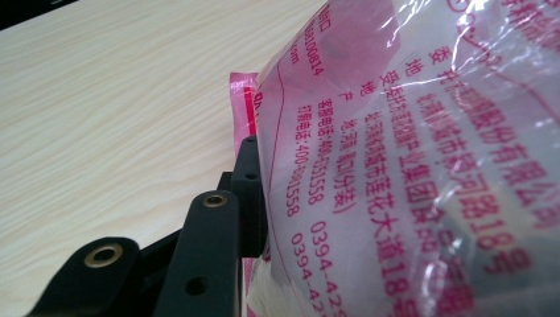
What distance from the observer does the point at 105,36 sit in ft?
1.00

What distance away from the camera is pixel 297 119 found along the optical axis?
0.314 ft

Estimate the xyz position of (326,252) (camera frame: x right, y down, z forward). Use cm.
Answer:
(1.0, 2.1, 6.3)

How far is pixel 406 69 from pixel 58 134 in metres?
0.26

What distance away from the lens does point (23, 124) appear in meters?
0.24

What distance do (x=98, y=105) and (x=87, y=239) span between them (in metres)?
0.12

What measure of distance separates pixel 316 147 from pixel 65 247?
173mm

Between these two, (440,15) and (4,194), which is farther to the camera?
(4,194)

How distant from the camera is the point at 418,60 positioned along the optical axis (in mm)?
82

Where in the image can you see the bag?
(408, 164)

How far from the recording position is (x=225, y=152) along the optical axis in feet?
0.64

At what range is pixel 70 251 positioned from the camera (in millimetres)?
168

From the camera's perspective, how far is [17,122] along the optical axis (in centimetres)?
24.1

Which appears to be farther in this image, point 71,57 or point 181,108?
point 71,57

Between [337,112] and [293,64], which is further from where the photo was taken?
[293,64]

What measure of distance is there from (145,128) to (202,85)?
2.26 inches

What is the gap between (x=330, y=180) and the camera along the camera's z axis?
0.237 feet

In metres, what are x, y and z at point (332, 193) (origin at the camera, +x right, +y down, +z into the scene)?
(0.013, 0.008, 0.069)
